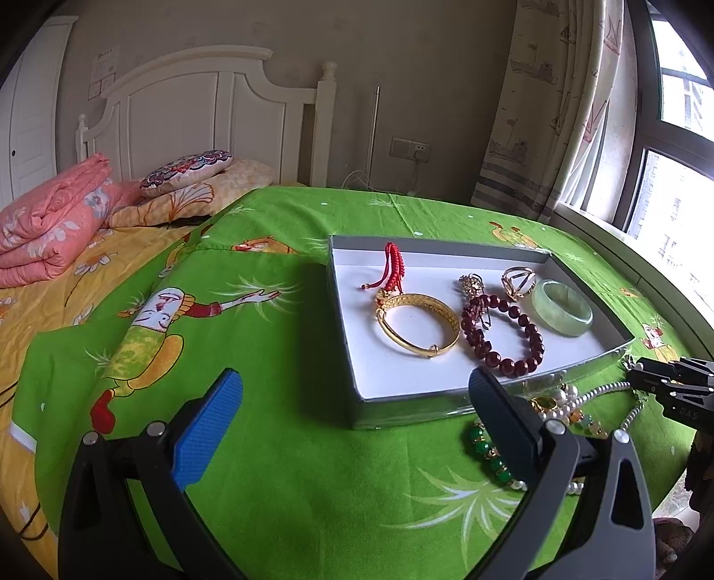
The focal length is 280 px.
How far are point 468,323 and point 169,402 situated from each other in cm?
21.0

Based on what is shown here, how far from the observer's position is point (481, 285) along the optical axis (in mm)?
244

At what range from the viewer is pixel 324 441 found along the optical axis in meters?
0.126

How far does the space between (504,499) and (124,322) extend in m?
0.459

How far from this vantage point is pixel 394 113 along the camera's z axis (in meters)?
0.982

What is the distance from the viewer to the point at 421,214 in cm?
43.7

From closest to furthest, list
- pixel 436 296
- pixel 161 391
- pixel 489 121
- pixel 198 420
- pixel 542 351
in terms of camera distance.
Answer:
pixel 198 420, pixel 161 391, pixel 542 351, pixel 436 296, pixel 489 121

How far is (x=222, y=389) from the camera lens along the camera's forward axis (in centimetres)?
9.1

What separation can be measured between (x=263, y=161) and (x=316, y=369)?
1140 mm

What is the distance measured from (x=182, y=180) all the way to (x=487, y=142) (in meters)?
1.266

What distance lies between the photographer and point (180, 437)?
0.061m

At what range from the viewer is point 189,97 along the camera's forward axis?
0.825 meters

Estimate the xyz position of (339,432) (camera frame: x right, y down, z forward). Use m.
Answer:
(-0.009, 0.072, 0.132)

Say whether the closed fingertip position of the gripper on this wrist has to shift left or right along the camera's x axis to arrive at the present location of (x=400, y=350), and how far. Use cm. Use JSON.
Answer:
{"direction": "right", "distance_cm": 3.0}

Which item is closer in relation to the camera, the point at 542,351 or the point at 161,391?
the point at 161,391

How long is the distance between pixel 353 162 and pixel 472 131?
57.2 cm

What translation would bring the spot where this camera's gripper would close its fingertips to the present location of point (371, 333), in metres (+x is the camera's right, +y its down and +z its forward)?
(0.011, -0.007, 0.061)

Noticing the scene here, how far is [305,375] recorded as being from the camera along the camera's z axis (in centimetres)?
16.0

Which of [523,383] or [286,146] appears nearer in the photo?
[523,383]

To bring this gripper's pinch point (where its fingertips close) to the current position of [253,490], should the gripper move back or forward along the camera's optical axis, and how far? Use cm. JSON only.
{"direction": "back", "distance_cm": 3.3}

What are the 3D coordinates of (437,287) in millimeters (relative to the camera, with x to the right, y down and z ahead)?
(75, -6, 249)

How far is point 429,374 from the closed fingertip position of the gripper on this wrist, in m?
0.061

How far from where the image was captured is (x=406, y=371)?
166 mm

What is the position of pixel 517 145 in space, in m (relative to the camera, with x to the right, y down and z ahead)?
(0.579, -0.532, 0.758)

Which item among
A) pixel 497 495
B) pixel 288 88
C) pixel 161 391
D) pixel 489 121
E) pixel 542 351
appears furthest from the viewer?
pixel 489 121

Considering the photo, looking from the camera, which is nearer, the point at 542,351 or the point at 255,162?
the point at 542,351

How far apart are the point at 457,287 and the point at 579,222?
653 mm
